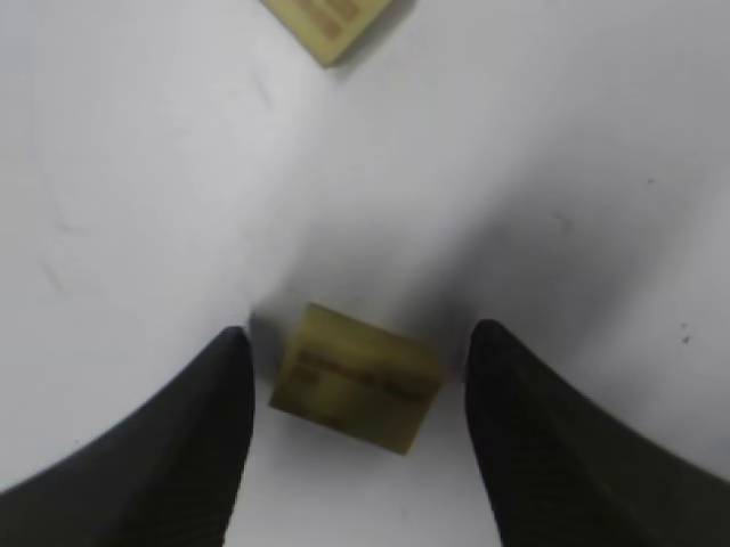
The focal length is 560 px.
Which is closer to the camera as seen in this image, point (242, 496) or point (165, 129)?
point (165, 129)

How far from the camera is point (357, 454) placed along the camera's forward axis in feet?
0.410

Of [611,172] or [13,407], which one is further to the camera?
[13,407]

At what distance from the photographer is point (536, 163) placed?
0.330ft

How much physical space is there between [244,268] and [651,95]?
8.0 centimetres

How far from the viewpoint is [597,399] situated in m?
0.115

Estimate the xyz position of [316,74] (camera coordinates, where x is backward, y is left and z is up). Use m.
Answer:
(-0.098, 0.009, 0.031)

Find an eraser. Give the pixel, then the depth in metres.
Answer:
[356,377], 0.108 metres

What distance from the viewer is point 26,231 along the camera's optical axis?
0.113m

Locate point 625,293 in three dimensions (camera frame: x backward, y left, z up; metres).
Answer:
(-0.107, -0.049, -0.008)

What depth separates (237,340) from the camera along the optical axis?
0.109 meters

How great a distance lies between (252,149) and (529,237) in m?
0.054

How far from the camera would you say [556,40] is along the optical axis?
0.094 metres

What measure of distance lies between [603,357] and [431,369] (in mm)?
35

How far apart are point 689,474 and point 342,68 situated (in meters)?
0.079

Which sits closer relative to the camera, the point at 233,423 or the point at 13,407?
the point at 233,423

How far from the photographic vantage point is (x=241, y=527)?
13.5 centimetres

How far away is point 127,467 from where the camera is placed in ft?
0.229
